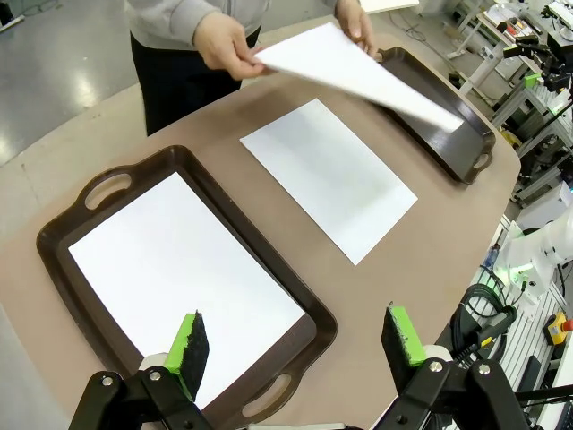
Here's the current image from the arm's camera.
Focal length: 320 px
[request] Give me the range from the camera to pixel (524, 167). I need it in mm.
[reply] 2017mm
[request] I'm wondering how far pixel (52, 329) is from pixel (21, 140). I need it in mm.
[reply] 1526mm
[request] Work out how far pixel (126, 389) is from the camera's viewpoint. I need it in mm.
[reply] 87mm
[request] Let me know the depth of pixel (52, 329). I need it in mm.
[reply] 352mm
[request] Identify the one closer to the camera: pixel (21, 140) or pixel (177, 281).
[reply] pixel (177, 281)
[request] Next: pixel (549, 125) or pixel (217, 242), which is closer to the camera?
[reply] pixel (217, 242)
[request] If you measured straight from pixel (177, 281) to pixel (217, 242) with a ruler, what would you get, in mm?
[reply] 83mm
